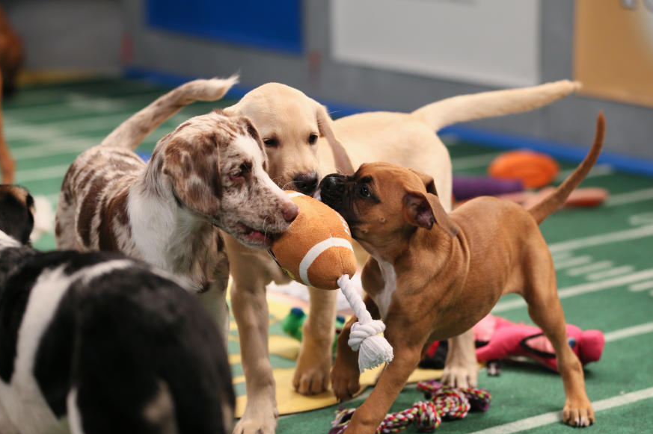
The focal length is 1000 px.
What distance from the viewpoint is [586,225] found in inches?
309

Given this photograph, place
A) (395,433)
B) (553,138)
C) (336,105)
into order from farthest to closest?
(336,105) → (553,138) → (395,433)

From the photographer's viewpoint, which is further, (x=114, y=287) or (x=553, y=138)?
(x=553, y=138)

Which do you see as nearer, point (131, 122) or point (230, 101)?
point (131, 122)

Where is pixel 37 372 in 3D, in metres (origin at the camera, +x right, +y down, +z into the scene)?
(-0.80, 0.43, 2.75)

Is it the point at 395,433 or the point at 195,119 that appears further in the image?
the point at 395,433

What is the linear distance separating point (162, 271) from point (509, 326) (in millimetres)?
2946

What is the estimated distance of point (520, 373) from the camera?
511 cm

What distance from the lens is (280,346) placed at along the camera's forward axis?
548 cm

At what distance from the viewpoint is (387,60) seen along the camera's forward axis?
11.6 m

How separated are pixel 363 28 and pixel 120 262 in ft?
30.5

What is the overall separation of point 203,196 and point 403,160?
1.63m

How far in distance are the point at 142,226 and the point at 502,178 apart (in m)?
5.47

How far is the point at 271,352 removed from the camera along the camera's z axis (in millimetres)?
5410

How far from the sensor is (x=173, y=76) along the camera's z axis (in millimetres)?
14402

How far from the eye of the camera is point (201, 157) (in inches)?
137

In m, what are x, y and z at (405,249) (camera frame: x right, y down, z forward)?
(0.31, 0.13, 3.95)

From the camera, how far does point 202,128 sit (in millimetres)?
3579

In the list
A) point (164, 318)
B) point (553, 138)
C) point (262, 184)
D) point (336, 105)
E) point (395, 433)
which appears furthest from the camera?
point (336, 105)

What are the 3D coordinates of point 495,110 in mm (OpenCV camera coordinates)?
(896, -563, 5301)

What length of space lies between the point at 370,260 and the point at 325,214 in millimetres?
513

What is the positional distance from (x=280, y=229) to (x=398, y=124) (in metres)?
1.61

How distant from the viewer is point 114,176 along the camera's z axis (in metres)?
4.26
